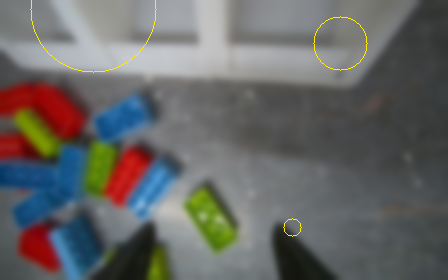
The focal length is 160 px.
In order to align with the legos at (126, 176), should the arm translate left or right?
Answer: left
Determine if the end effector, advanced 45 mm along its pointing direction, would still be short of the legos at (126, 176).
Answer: yes
